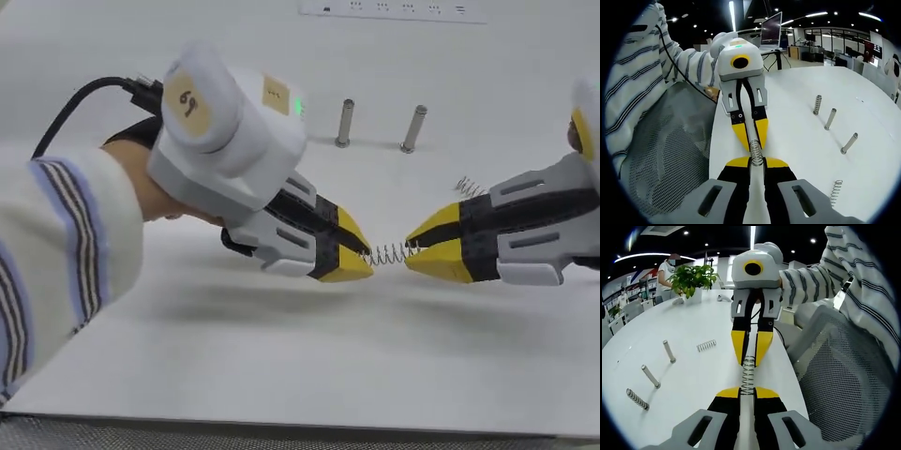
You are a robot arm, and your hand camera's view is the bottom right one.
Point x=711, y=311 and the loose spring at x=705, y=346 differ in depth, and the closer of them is the loose spring at x=705, y=346.
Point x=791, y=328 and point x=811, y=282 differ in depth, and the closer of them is point x=811, y=282.
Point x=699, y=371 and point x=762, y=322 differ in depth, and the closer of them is point x=762, y=322.
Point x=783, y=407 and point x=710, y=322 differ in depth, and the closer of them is point x=783, y=407.
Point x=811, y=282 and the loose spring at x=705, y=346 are 14 in apart.
